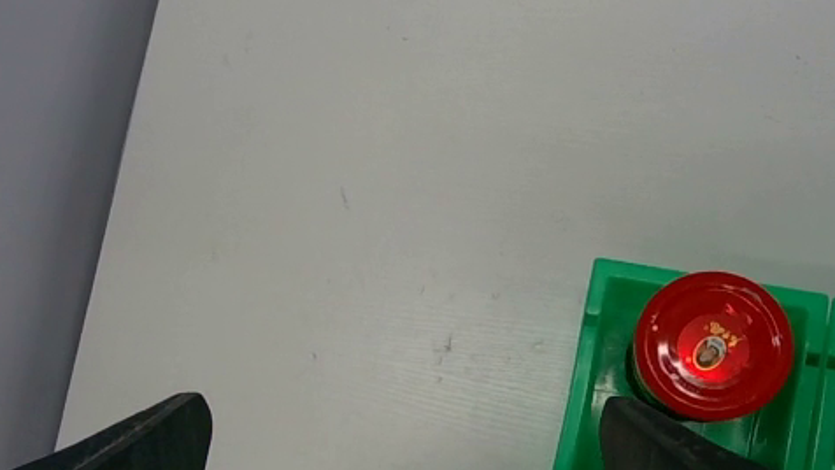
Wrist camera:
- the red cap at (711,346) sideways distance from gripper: right 12.7 cm
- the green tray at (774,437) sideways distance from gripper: right 18.4 cm
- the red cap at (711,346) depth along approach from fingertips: 10.2 cm
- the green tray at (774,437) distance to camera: 35.5 cm
